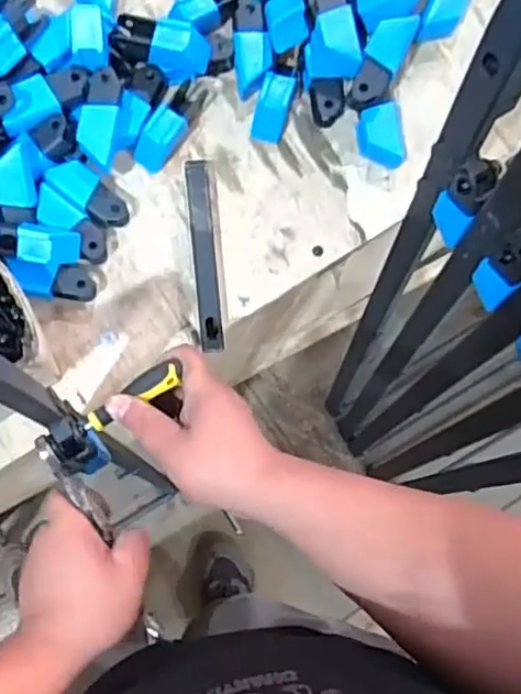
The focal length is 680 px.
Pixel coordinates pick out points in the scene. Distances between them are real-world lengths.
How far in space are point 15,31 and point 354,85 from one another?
0.313 meters

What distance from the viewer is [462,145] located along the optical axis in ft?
1.789

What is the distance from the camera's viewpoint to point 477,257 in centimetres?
59.1

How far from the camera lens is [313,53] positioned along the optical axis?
2.245 feet

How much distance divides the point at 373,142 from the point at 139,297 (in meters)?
0.262

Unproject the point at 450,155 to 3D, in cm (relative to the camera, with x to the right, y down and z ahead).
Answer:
(13.8, -14.1, 56.2)

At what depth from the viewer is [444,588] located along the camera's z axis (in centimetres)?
37.3

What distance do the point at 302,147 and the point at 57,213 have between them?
24.6 centimetres

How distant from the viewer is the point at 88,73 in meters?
0.628

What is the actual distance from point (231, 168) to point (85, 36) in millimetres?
176

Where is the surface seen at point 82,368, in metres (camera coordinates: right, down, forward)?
(-0.172, 0.023, 0.623)

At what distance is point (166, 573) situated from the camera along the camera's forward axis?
4.349 feet

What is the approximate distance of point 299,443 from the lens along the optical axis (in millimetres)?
1440

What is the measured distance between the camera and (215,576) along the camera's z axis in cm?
129.3

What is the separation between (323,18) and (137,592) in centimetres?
53.7

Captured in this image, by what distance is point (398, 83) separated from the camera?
738 millimetres

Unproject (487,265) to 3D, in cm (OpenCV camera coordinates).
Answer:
(17.6, -6.0, 58.5)
